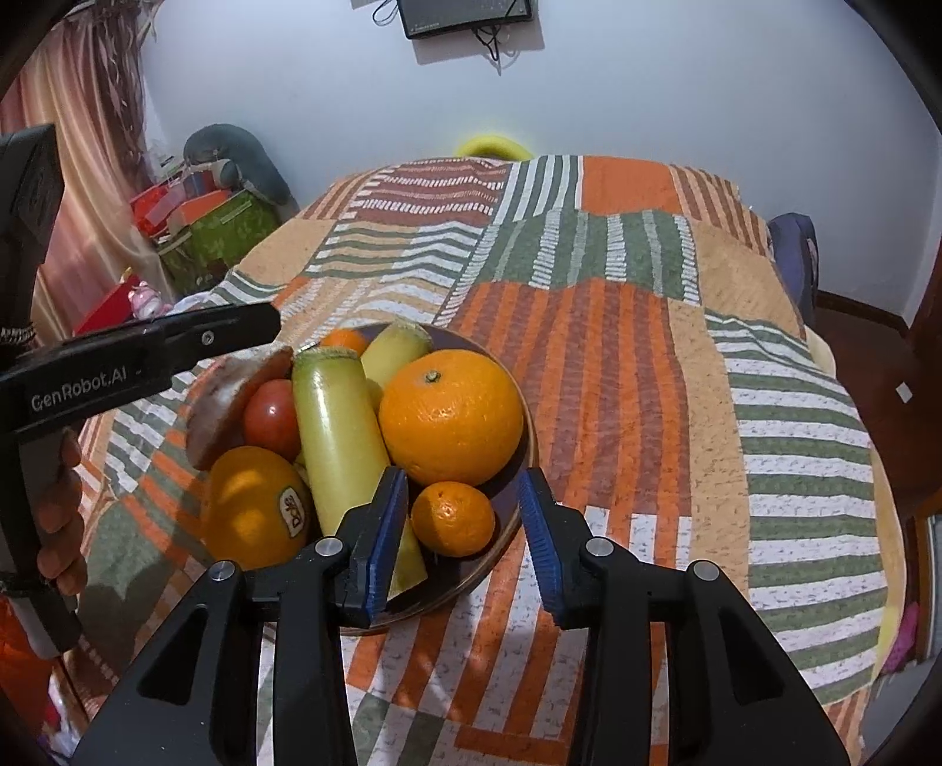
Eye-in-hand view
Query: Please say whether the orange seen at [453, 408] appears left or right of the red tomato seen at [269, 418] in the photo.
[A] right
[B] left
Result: A
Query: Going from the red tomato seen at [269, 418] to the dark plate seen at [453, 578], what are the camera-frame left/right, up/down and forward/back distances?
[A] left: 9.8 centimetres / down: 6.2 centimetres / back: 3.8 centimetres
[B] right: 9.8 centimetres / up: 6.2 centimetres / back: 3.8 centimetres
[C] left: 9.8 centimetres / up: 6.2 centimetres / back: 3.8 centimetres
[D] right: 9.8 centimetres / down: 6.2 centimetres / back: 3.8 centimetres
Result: D
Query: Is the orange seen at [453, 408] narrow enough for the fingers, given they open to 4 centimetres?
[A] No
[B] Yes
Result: A
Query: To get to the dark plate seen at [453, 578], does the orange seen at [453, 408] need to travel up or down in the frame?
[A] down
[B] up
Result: A
